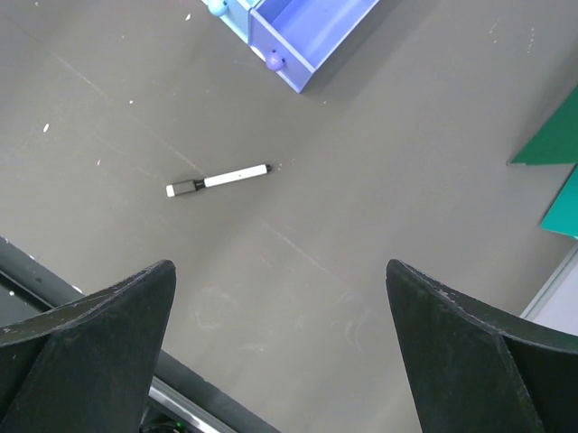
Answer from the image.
Prompt: Estimate the distance between the camera and the surface at (515,105). Answer in mm. No need to be exact.
Response: around 410 mm

Prompt: distance camera the surface at (63,168)
Answer in mm. No need to be exact.
Response: around 366 mm

Prompt: Checking: how far is the surface at (163,135) from my camera right now, in mm? No need to be exact.
Response: around 374 mm

